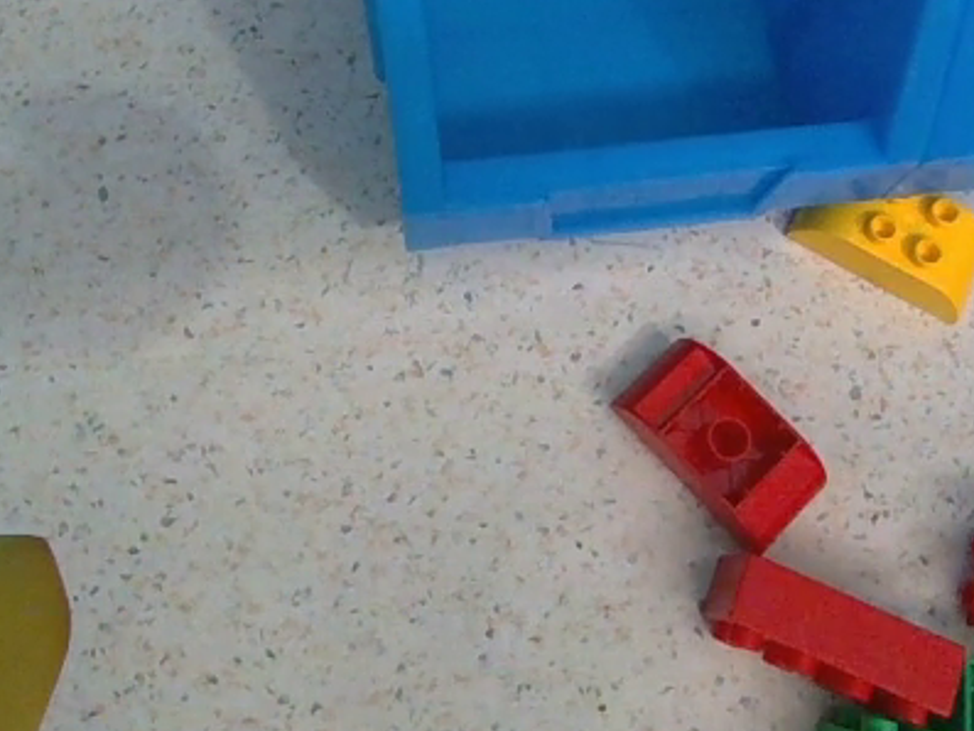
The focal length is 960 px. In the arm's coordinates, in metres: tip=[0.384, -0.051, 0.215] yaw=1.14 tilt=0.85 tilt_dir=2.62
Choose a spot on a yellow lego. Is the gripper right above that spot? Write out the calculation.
Yellow lego: at (889, 246)
Spot straight below the gripper: (472, 609)
Gap right in the image ≈ 0.132 m
Gap up in the image ≈ 0.110 m
Image right, in the arm's axes = (cos(yaw), sin(yaw)) = (cos(1.14), sin(1.14)) = (0.418, 0.909)
Image up, in the arm's axes = (-sin(yaw), cos(yaw)) = (-0.909, 0.418)
Move = gap right × image right + gap up × image up = 0.132 × (0.418, 0.909) + 0.110 × (-0.909, 0.418) = (-0.045, 0.166) m
Target = tip + move = (0.384, -0.051) + (-0.045, 0.166) = (0.339, 0.115) m
Length of the move = √((-0.045)² + 0.166²) = 0.172 m
Lined up (within 0.02 m)? 0.172 ≥ 0.02, so no
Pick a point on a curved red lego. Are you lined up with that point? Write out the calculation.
Curved red lego: at (722, 435)
Spot straight below the gripper: (472, 609)
Gap right in the image ≈ 0.074 m
Gap up in the image ≈ 0.049 m
Image right, in the arm's axes = (cos(yaw), sin(yaw)) = (cos(1.14), sin(1.14)) = (0.418, 0.909)
Image up, in the arm's axes = (-sin(yaw), cos(yaw)) = (-0.909, 0.418)
Move = gap right × image right + gap up × image up = 0.074 × (0.418, 0.909) + 0.049 × (-0.909, 0.418) = (-0.014, 0.088) m
Target = tip + move = (0.384, -0.051) + (-0.014, 0.088) = (0.370, 0.037) m
Length of the move = √((-0.014)² + 0.088²) = 0.089 m
Lined up (within 0.02 m)? 0.089 ≥ 0.02, so no
